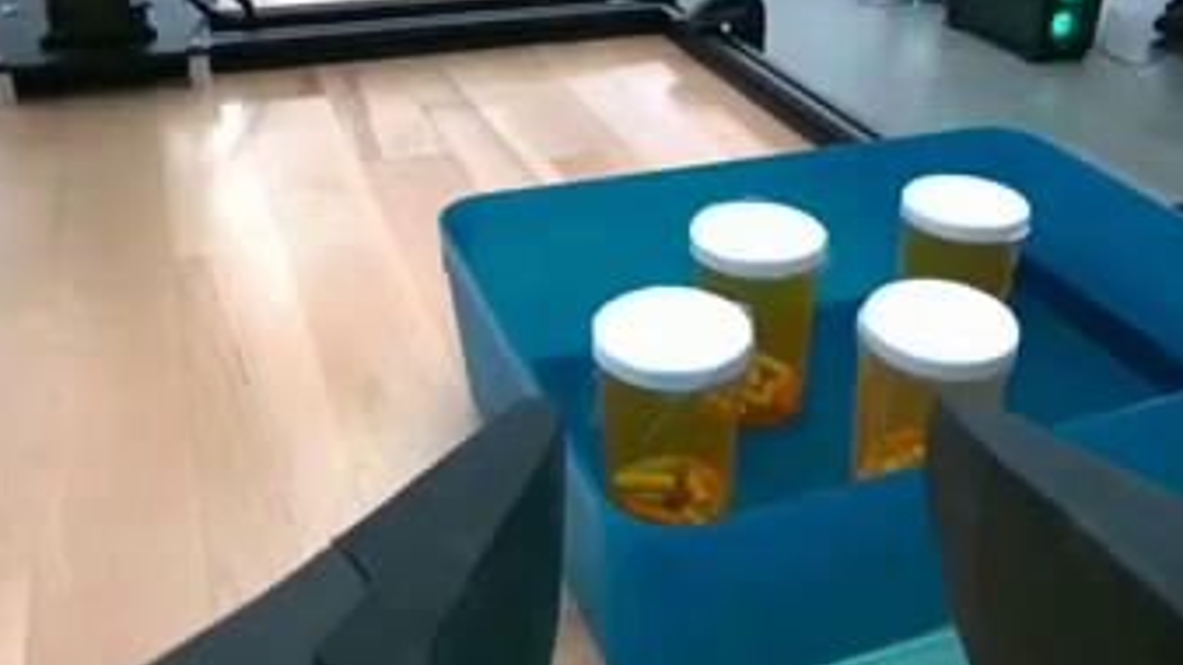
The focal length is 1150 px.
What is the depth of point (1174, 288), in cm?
41.3
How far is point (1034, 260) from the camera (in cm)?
47.7
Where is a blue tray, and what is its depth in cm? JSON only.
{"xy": [1125, 365], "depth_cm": 43.5}
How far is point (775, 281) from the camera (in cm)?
36.6
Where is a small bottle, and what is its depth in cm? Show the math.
Position in the image: (673, 334)
Edge pixels: (600, 406), (736, 406)
Span in pixels = 736 - 600 = 136 px
Physical span ≈ 3.8 cm
Depth = focal length * physical span / span in pixels = 1150 * 3.8 / 136 = 32.1 cm
